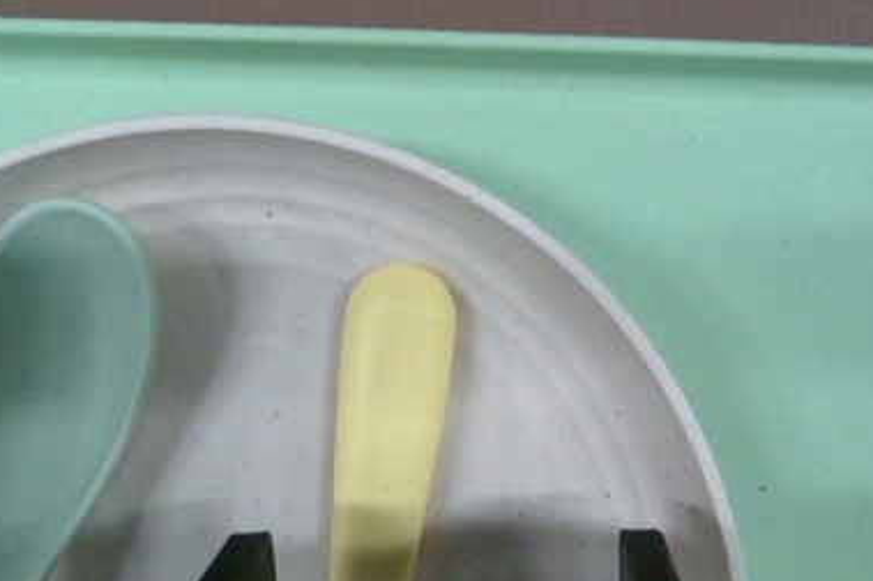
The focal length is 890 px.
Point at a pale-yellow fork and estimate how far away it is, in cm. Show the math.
Pixel: (392, 425)
Endpoints: (330, 524), (419, 534)
Apparent span = sqrt((419 - 330)**2 + (534 - 524)**2) = 90 px
True span ~ 1.8 cm
Depth = focal length * true span / apparent span = 890 * 1.8 / 90 = 17.8 cm
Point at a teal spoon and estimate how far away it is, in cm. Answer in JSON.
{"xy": [44, 379], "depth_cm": 16.7}
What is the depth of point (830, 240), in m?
0.192
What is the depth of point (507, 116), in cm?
19.2
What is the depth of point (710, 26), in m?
0.196
